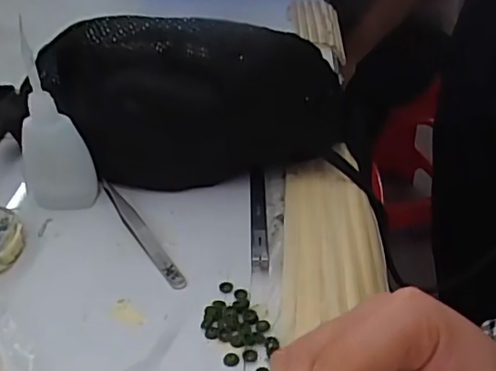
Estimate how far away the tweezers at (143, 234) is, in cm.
37.9
